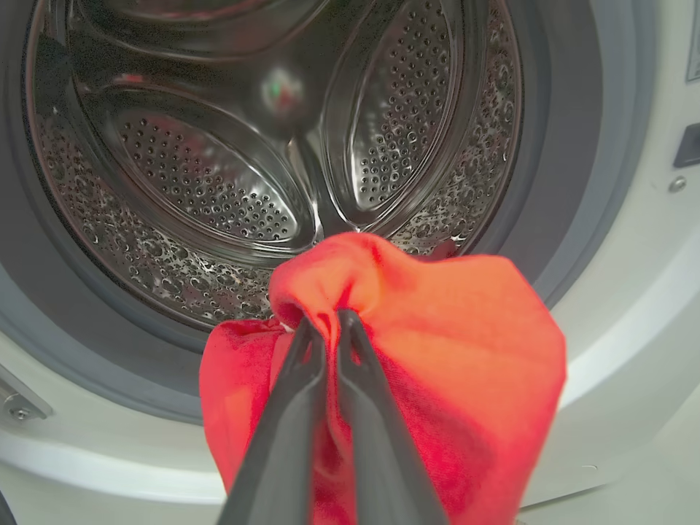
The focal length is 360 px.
Operator: How much extra distance from the camera does pixel (108, 52) have compared with pixel (630, 117)? [inches] Leave out the unit.
Robot: 9.0
Operator: the depth at pixel (450, 89)? [inches] Leave out the unit.
Robot: 19.1
Operator: How far off is pixel (394, 159) from pixel (108, 52)? [inches] Leave out the unit.
Robot: 15.0
